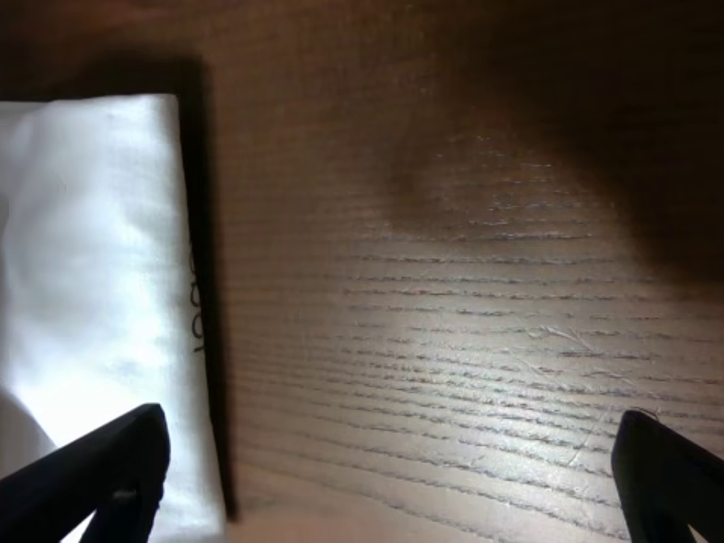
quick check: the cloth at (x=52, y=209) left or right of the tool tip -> The answer is left.
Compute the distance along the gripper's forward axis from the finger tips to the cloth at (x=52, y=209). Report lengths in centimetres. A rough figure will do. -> 8 centimetres along the approach axis.
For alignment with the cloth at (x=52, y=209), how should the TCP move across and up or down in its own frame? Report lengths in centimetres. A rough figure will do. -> You'd move 11 centimetres left and 2 centimetres up.
